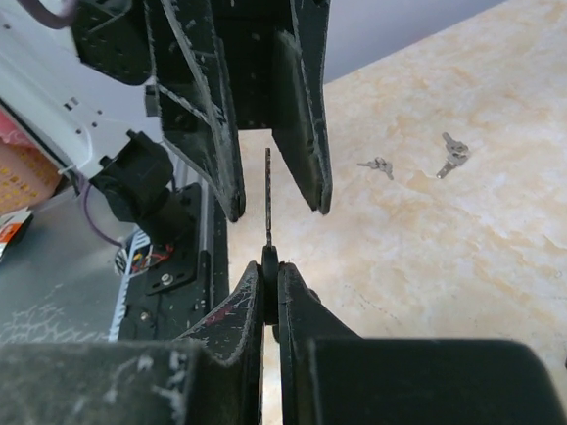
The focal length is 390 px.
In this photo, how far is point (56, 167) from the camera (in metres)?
0.817

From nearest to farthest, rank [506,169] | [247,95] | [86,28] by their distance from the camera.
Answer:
1. [247,95]
2. [86,28]
3. [506,169]

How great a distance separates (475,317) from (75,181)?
76.1 centimetres

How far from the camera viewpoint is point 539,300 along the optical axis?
0.294 metres

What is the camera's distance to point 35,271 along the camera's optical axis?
627 mm

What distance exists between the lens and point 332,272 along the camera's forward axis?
394 millimetres

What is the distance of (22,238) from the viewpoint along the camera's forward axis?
72.9 cm

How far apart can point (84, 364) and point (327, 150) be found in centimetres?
11.2

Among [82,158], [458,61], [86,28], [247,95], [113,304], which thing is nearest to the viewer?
[247,95]

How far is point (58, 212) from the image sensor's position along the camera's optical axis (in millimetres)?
748

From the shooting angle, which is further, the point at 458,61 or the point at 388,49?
the point at 388,49

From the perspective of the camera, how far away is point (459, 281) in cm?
33.2

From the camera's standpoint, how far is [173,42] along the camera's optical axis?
15.7 cm

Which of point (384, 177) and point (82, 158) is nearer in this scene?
point (82, 158)

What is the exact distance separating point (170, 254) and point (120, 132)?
0.164m

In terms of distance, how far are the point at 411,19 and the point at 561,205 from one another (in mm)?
493

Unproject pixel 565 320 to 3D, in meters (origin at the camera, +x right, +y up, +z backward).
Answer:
(0.208, -0.080, -0.277)

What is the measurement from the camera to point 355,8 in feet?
2.205

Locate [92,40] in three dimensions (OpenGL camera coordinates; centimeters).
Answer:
(-13.1, 11.8, -26.4)

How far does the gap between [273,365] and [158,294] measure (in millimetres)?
403

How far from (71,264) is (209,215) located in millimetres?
242

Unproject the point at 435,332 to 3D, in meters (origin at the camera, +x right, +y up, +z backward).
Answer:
(0.124, -0.098, -0.310)

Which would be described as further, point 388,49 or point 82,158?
point 388,49
